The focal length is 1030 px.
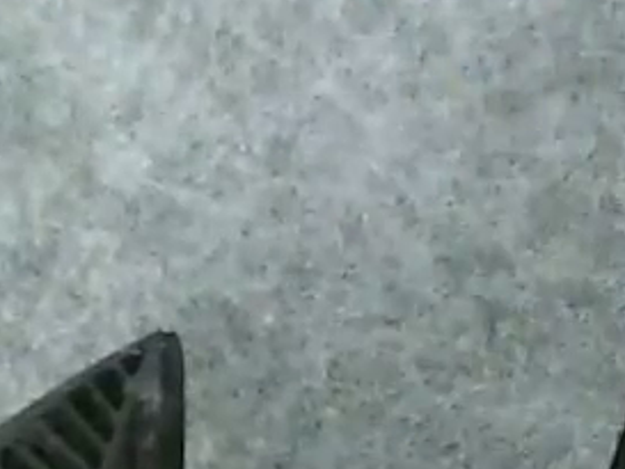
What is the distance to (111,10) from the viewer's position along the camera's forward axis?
0.426 feet

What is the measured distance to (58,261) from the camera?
0.421 ft

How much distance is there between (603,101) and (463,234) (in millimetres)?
29

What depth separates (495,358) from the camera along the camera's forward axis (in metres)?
0.145

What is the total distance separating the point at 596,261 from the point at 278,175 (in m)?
0.048

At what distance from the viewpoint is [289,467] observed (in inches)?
5.38

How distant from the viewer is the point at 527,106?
0.478 ft

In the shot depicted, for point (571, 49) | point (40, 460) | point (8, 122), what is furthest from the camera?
point (571, 49)

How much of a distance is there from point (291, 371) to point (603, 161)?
0.177 ft

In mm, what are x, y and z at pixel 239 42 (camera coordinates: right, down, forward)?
(-10, -25, 134)

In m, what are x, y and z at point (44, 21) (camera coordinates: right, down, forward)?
(-0.034, -0.027, 0.128)

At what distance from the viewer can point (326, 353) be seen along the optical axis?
138 mm

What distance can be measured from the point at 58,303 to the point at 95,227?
0.010 m

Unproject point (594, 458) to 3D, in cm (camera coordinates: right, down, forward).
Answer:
(4.0, 3.2, 14.9)

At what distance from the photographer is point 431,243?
0.142 meters

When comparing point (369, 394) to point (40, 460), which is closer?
point (40, 460)

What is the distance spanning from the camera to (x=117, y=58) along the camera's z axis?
0.427 feet

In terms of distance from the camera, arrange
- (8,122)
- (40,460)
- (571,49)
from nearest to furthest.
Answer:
1. (40,460)
2. (8,122)
3. (571,49)

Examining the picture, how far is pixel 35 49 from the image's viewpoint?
12.7 centimetres

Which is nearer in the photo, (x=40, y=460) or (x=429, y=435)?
(x=40, y=460)

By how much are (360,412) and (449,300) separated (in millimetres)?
20

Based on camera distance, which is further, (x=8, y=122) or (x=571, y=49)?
(x=571, y=49)
